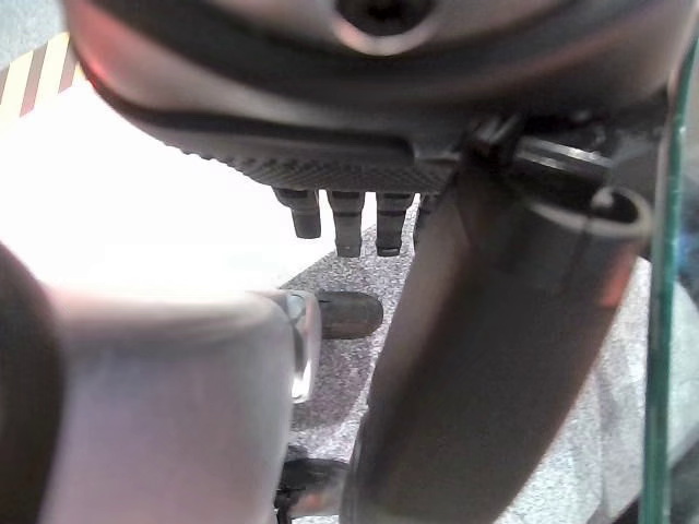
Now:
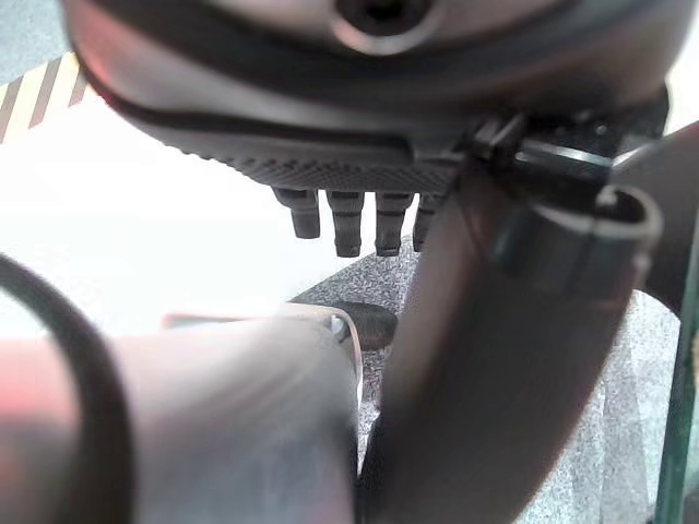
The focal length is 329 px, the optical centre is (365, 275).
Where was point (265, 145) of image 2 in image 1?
on the gripper
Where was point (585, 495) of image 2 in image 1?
[586, 462]
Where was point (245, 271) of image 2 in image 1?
[219, 268]
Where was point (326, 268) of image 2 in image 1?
[303, 257]
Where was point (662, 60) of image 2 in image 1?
on the gripper
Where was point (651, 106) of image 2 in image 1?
on the gripper
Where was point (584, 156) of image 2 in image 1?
on the gripper
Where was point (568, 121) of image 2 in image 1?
on the gripper
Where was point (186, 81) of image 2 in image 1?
on the gripper
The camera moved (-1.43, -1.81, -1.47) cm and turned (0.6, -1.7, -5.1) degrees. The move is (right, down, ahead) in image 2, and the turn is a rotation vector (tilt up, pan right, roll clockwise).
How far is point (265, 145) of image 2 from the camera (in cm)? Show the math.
In image 1: it moves with the camera, so can't triangulate
Depth ≈ 7.5 cm
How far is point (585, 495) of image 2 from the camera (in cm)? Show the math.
In image 1: (586, 462)
Lens distortion: small
With the camera's turn undone = (586, 462) rotated by (-0.6, 1.7, 5.1) degrees = (584, 490)
Shift in y = 490 - 495 = -5 px, too small to triangulate
Depth ≈ 53.9 cm
